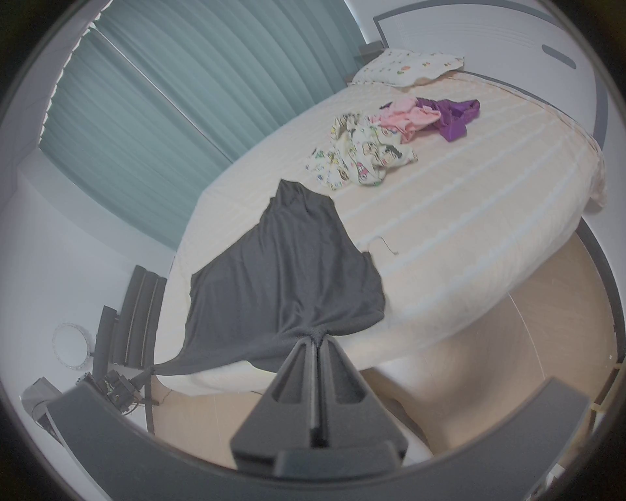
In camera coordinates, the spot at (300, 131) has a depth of 32 inches.
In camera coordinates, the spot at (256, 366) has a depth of 12 inches.
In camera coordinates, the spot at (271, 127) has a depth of 52 inches.
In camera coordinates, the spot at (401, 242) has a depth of 11 inches.
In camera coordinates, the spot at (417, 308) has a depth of 9 inches.
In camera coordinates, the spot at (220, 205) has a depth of 33 inches.
